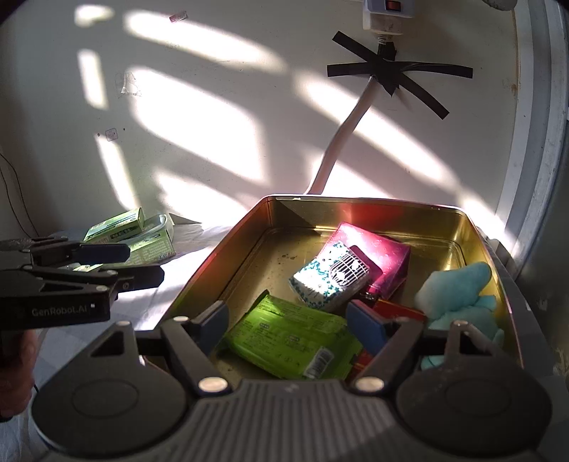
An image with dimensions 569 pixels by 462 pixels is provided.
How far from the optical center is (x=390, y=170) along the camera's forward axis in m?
0.40

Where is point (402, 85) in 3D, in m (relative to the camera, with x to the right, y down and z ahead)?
(0.161, -0.229, 0.309)

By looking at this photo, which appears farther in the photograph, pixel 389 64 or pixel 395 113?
pixel 395 113

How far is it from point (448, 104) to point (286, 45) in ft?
0.85

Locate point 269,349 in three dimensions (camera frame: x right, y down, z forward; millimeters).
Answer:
(-18, 91, 215)

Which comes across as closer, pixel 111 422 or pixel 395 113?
pixel 111 422

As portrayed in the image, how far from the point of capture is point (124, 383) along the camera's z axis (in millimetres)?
49

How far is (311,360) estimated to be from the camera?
7.74 inches

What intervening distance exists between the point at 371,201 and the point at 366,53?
8.53 inches

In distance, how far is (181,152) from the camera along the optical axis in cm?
41.6

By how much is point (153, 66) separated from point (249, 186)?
280mm

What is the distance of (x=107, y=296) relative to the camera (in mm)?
125

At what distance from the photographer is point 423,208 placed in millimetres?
329

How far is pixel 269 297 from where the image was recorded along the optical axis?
10.69 inches

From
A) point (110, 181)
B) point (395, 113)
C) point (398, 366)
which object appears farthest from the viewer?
point (110, 181)

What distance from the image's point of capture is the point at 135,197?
1.574 feet

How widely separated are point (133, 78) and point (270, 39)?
24.6 centimetres
